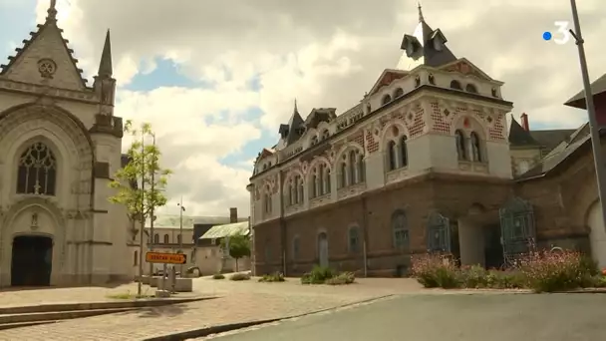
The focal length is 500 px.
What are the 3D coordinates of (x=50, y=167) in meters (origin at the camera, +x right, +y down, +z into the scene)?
(-16.58, -0.23, 32.59)

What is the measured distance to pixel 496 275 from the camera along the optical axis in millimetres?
16734

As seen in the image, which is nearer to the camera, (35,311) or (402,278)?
(35,311)

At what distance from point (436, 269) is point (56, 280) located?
24428mm

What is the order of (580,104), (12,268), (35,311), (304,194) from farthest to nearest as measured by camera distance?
(304,194) → (12,268) → (580,104) → (35,311)

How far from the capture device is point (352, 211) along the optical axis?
3212 centimetres

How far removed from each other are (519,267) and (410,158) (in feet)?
35.9

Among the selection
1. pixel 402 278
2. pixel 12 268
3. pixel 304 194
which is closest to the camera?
pixel 402 278

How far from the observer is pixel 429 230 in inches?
986

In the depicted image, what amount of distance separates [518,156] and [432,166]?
880 inches

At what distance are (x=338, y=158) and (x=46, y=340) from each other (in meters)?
26.1

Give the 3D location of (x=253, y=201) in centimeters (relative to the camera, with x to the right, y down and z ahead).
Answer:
(-490, 312, 4938)

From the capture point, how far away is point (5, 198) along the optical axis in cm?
3052

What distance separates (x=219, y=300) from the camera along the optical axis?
16.8 metres

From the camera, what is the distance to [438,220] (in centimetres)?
2453

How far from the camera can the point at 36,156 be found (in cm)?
3231

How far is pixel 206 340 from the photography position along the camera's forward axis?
9.83 m

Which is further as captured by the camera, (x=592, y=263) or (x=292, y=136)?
(x=292, y=136)

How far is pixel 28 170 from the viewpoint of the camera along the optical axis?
31875 mm

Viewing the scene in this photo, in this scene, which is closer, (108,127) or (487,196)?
(487,196)

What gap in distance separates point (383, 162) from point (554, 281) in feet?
53.1

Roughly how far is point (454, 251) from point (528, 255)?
4723 mm

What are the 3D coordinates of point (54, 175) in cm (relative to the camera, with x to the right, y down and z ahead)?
(-1633, 36, 3262)
